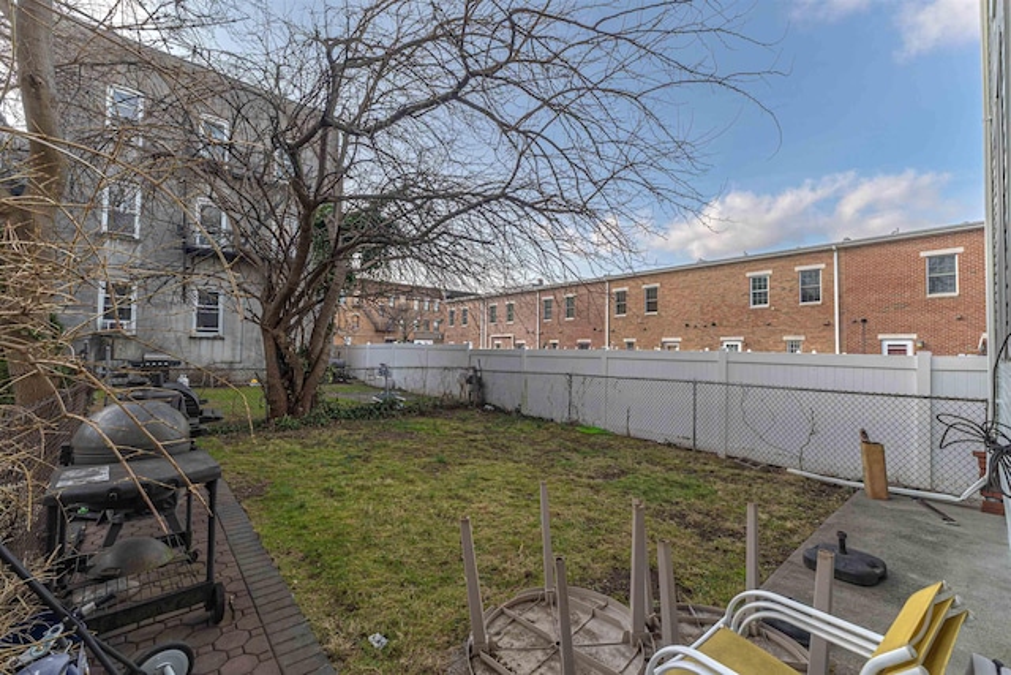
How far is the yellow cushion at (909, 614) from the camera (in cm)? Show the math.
Edges: (941, 582), (874, 655)
Actual size: about 28.3 cm
Size in the image = sqrt((941 - 874)^2 + (655 - 582)^2) = 99 px
Focal length: about 440 px
Depth = focal length * actual size / size in the image = 440 * 28.3 / 99 = 125.8 cm
